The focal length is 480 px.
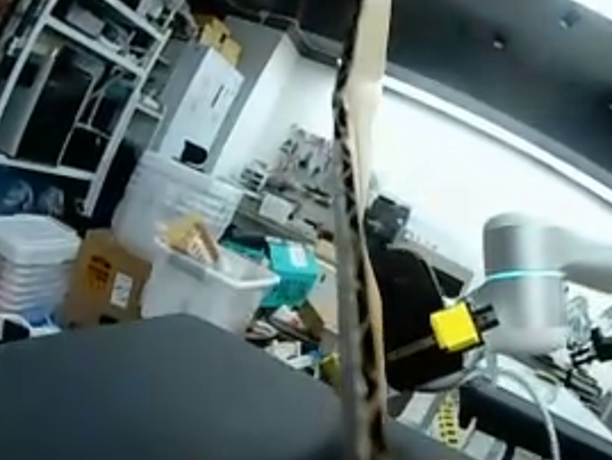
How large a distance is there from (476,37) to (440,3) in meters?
0.574

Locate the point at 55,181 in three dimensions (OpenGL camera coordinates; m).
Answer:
(-1.801, 0.420, -3.132)

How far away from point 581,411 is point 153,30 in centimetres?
361.7

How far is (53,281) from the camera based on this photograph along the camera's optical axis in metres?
1.760

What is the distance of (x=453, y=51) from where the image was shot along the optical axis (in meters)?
4.525

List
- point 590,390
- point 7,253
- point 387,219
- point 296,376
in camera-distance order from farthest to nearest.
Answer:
1. point 387,219
2. point 590,390
3. point 7,253
4. point 296,376

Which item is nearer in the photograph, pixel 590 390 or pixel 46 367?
pixel 46 367

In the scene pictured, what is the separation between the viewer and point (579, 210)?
4.611 meters

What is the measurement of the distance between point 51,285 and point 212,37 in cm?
307.9

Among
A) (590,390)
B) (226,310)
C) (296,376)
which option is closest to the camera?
(296,376)

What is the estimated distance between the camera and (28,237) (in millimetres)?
1674

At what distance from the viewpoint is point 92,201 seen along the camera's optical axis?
3.478m

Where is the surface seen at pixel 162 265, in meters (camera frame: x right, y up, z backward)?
(-0.394, -0.085, -1.280)

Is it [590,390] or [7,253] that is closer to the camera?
[7,253]

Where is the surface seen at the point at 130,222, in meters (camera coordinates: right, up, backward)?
(-0.733, 0.055, -1.928)

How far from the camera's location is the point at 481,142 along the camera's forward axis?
490.7 centimetres

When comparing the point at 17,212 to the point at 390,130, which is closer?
the point at 17,212

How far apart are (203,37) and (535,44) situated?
2994 mm

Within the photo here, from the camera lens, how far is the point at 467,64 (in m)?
4.486

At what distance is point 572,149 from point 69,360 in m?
4.797

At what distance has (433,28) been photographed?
15.023ft

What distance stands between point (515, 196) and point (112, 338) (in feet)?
16.042

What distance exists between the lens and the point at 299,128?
5352 mm
